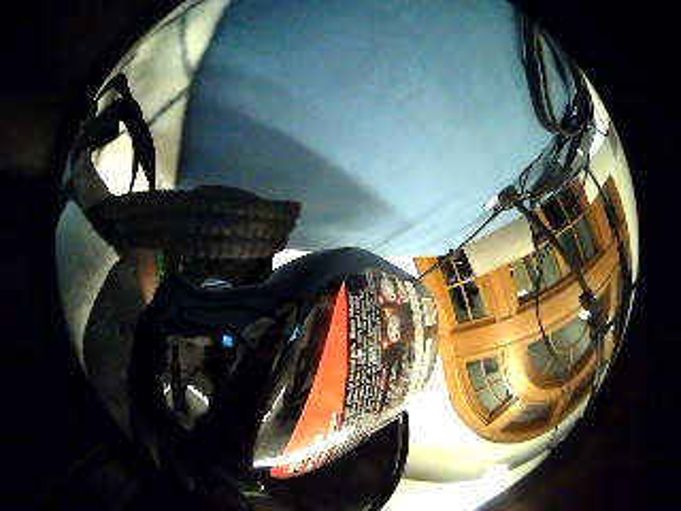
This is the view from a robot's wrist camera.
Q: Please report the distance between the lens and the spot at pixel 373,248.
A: about 10.4 inches
